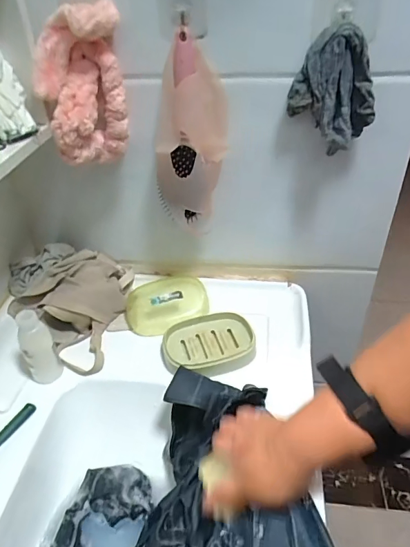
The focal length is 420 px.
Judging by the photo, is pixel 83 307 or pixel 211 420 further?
pixel 83 307

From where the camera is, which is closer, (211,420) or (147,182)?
(211,420)

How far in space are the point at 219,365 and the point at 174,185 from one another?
9.88 inches

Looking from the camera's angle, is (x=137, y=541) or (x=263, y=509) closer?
(x=263, y=509)

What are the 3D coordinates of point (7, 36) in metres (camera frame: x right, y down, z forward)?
(-0.220, -0.263, 0.462)

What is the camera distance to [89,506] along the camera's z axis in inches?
20.75

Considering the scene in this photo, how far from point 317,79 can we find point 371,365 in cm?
33.0

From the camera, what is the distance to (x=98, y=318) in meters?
0.64

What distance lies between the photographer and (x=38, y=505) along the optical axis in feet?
1.71

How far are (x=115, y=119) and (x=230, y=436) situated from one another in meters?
0.40

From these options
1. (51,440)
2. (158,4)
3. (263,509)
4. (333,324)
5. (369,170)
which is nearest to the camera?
(263,509)

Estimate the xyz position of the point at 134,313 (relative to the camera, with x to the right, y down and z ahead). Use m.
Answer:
(-0.114, 0.066, 0.676)

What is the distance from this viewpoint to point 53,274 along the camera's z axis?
0.64 metres

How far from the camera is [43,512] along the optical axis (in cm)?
52.0

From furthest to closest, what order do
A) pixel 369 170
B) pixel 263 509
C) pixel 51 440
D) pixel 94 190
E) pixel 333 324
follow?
pixel 333 324 → pixel 94 190 → pixel 369 170 → pixel 51 440 → pixel 263 509

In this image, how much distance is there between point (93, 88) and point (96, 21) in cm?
7.6

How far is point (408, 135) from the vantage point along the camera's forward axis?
573 millimetres

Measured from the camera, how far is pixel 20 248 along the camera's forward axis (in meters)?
0.70

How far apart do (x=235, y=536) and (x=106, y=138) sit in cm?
49.0

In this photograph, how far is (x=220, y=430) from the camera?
0.49 metres

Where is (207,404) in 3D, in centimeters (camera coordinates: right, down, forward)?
(0.3, 15.9, 50.5)

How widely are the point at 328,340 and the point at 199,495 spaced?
16.95 inches

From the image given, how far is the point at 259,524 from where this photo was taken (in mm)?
436
